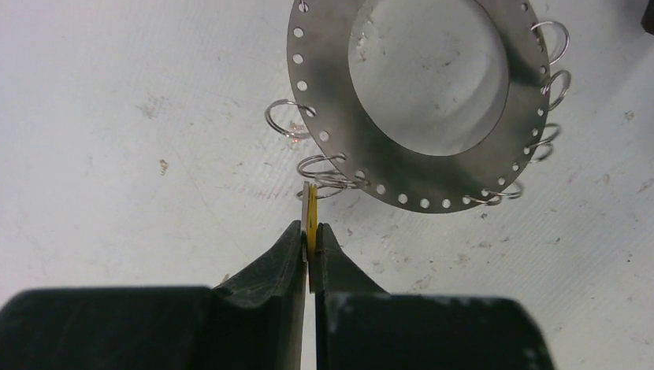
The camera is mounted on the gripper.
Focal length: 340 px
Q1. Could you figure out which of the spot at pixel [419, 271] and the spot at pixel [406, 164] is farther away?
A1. the spot at pixel [419, 271]

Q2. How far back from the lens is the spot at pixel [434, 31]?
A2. 187 mm

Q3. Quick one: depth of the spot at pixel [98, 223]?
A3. 245 mm

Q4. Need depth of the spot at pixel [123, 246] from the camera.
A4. 249 mm

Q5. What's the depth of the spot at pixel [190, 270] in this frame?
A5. 250 mm

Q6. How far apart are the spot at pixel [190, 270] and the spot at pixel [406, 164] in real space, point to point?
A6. 173 mm

